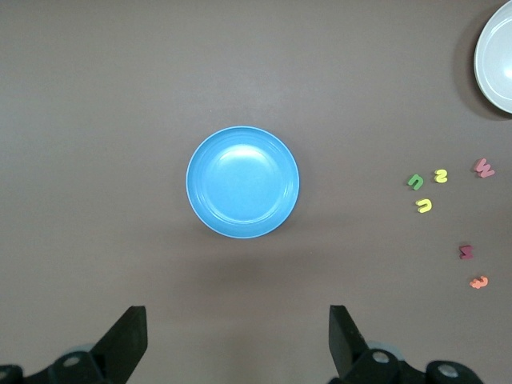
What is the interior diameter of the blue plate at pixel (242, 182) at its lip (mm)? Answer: 185
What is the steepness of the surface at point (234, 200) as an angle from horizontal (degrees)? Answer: 3
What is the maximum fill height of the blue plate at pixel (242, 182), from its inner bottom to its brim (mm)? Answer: 19
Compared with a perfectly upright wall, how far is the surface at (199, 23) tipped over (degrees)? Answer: 90
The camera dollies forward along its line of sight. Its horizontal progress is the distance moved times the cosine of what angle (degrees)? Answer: 83
